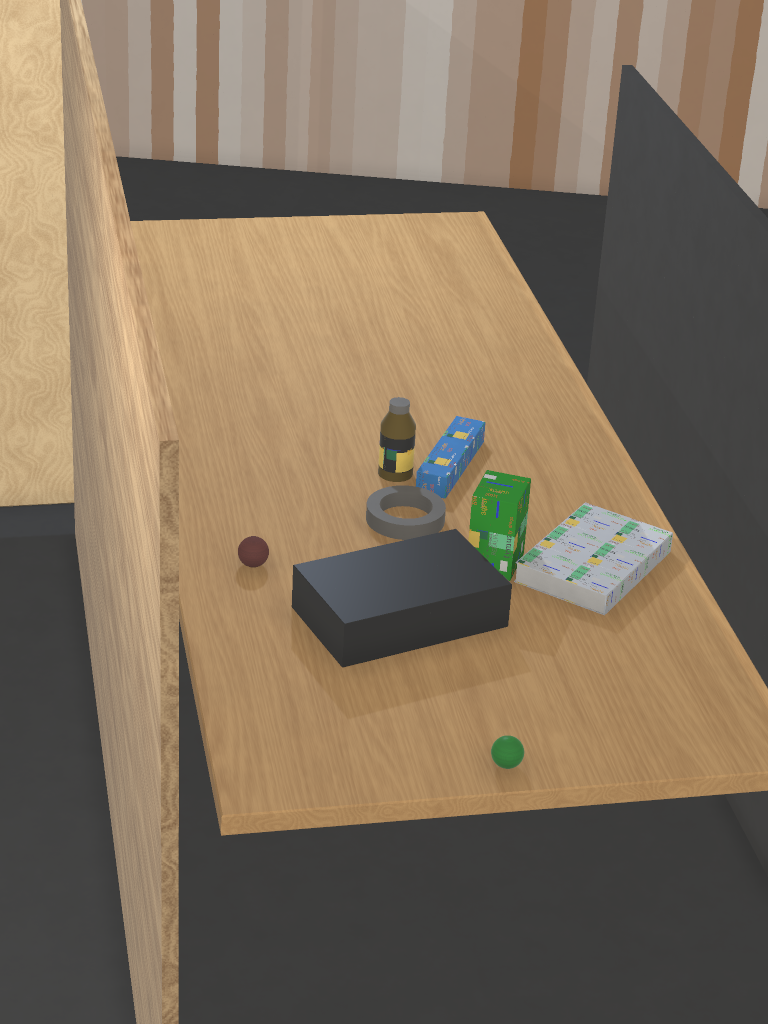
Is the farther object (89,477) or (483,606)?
(89,477)

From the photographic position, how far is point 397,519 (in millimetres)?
2955

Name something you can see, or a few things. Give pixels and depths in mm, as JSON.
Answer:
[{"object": "book", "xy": [593, 558], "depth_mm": 2876}, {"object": "box", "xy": [400, 597], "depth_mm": 2700}]

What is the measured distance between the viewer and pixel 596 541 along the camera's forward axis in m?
2.92

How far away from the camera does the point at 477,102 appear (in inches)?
230.28

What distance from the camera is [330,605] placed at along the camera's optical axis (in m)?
2.67

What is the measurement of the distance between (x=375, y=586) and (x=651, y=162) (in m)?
1.39

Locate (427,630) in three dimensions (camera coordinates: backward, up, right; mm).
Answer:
(-2711, -153, 56)

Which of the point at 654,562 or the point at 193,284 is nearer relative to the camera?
the point at 654,562

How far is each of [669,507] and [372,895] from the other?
94.5 centimetres

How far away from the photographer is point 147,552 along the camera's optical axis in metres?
2.37

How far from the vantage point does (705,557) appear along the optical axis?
3.62 m

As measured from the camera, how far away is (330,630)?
2.68 m

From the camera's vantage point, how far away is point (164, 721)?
2310 millimetres

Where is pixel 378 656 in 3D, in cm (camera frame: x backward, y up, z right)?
(-269.3, -18.5, -0.7)

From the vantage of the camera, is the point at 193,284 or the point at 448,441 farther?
the point at 193,284

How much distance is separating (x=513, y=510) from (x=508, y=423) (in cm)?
47.5

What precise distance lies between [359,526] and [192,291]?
2.711 ft
